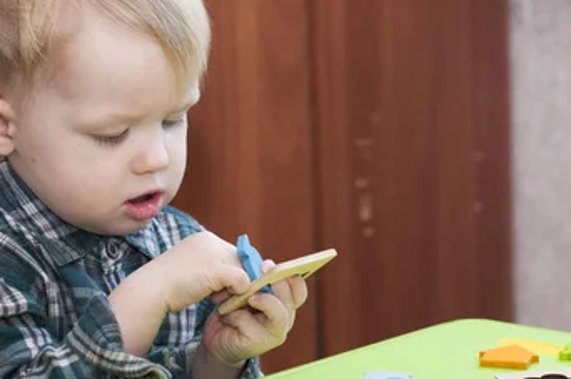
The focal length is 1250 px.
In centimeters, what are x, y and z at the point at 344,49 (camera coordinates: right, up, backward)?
(10, 23, -205)

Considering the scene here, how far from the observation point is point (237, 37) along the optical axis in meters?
1.96

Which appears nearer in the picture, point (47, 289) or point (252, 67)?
point (47, 289)

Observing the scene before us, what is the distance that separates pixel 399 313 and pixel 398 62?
0.42m

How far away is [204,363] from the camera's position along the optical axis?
1.02 meters

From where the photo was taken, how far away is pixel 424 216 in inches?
84.8

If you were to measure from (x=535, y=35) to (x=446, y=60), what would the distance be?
20 centimetres

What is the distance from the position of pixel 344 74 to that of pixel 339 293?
357mm

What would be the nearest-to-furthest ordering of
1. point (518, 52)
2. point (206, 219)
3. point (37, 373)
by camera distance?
1. point (37, 373)
2. point (206, 219)
3. point (518, 52)

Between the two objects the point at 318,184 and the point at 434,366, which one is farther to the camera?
the point at 318,184

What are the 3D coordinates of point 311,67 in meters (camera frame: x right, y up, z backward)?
(0.04, 0.20, -2.03)

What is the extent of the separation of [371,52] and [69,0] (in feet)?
3.75

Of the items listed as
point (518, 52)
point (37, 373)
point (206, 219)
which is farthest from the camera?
point (518, 52)

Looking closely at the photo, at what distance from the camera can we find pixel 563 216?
89.8 inches

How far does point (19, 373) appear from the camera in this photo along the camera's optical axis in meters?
0.89

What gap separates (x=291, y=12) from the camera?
6.52 ft

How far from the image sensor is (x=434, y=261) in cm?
218

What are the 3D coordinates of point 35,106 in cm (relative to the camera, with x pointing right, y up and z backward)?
(-20, 7, -99)

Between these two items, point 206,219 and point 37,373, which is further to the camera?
point 206,219

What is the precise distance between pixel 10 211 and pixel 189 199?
3.00ft

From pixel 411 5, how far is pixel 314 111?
26cm

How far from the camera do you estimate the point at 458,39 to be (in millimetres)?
2184

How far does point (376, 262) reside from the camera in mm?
2093
